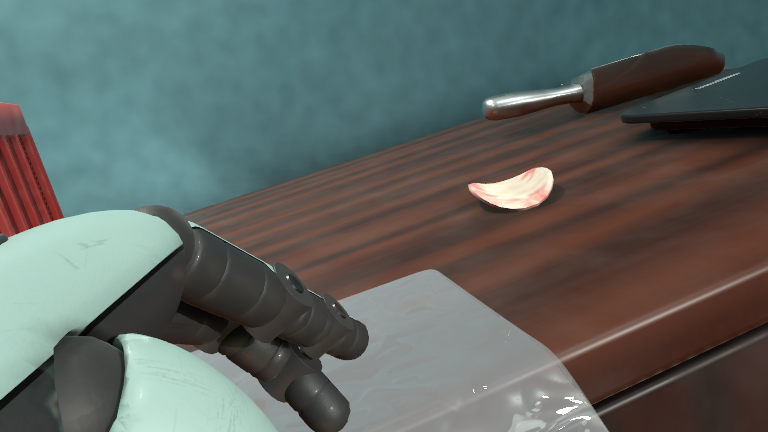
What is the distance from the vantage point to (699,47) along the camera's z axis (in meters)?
0.564

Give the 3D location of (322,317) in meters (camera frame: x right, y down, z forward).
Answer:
(-0.015, 0.024, 0.159)

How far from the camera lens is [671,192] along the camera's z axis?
0.311 m

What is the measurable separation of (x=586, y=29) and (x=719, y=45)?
0.205m

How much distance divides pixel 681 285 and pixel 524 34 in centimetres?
62.8

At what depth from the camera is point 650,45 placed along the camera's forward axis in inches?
33.44

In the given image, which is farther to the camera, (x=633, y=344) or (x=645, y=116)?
(x=645, y=116)

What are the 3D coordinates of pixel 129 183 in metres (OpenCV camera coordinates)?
(-0.257, -0.033, 0.678)

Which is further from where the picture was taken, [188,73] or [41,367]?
[188,73]

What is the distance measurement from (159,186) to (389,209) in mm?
340

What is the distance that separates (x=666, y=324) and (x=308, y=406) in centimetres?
11.3

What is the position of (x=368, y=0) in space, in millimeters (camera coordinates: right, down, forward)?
(-17, -234, 729)

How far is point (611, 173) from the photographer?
0.374 m

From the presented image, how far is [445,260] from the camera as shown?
306 mm

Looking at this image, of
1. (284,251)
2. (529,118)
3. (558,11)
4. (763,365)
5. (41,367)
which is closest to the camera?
(41,367)

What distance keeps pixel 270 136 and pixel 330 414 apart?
575 mm

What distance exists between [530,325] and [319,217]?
28.0 cm

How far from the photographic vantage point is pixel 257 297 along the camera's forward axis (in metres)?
0.137

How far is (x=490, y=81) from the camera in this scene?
787mm

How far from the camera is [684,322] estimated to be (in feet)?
0.681

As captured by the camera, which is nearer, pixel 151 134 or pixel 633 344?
pixel 633 344

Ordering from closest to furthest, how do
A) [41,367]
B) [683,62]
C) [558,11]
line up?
1. [41,367]
2. [683,62]
3. [558,11]

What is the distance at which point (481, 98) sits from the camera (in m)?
0.786
